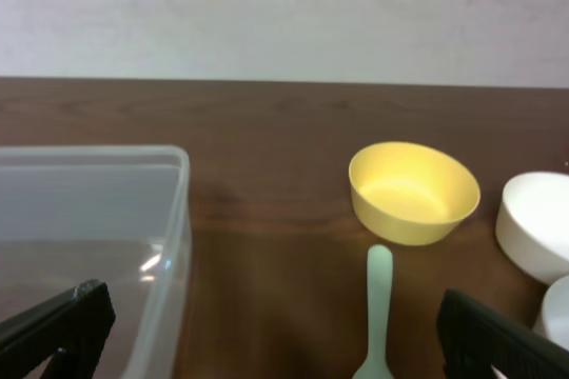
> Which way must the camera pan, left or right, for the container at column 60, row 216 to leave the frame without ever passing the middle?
right
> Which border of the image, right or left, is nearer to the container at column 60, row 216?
left
